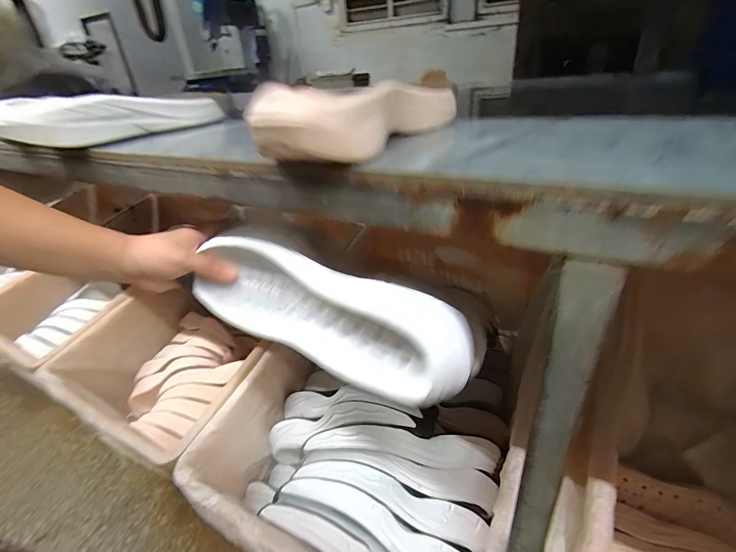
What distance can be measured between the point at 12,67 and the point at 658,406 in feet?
7.171

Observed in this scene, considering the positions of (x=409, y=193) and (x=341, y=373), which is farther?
(x=341, y=373)

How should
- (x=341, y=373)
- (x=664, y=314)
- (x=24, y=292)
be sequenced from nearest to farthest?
(x=341, y=373) → (x=664, y=314) → (x=24, y=292)

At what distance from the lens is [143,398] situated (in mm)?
908

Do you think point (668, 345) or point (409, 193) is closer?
point (409, 193)

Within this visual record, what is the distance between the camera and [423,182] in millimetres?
226

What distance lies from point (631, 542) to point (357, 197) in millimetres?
760

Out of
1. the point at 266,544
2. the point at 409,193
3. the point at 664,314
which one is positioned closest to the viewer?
the point at 409,193

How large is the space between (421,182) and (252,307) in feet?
0.879

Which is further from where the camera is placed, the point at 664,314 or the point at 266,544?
the point at 664,314

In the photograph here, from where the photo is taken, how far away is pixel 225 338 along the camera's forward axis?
0.897 m

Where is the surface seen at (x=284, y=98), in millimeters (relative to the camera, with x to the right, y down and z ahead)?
(-49, -104, 219)

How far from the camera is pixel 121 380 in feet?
2.995

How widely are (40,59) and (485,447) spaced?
1.875 metres

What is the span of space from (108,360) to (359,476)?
704 millimetres

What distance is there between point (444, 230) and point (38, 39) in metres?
1.959

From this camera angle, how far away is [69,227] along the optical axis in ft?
1.183

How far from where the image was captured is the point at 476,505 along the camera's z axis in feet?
1.805

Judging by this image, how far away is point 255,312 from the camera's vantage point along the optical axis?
1.367 ft

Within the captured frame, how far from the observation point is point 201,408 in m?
0.785

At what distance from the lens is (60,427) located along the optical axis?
1.314m

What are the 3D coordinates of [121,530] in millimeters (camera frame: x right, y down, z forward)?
(-644, 664, 979)

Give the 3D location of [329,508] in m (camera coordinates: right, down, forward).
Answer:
(-0.052, 0.313, 0.505)
